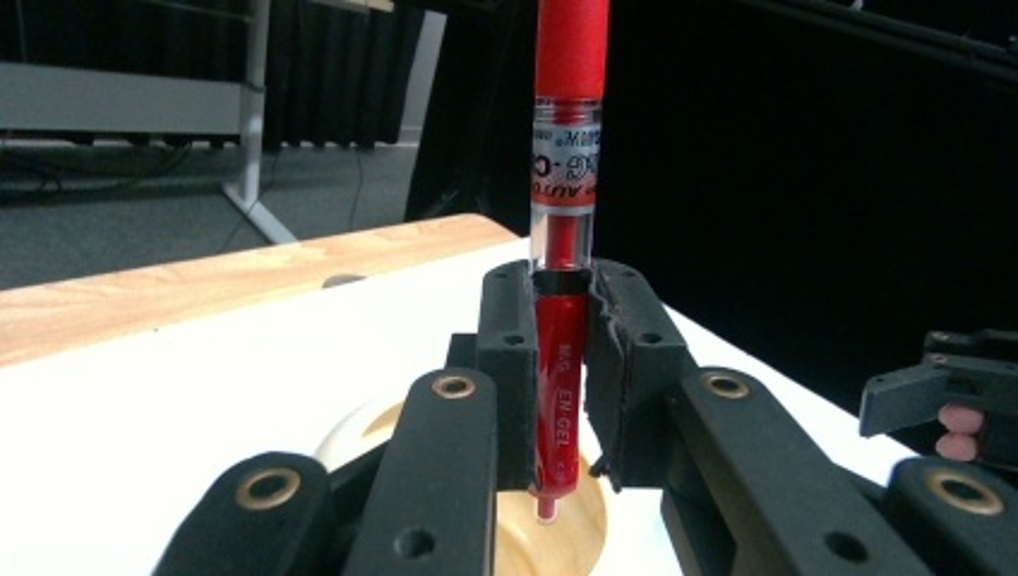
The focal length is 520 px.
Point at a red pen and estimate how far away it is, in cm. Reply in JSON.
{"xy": [563, 152], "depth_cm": 8.9}
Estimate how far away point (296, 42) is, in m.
1.976
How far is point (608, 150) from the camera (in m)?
1.215
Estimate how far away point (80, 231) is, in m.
1.354
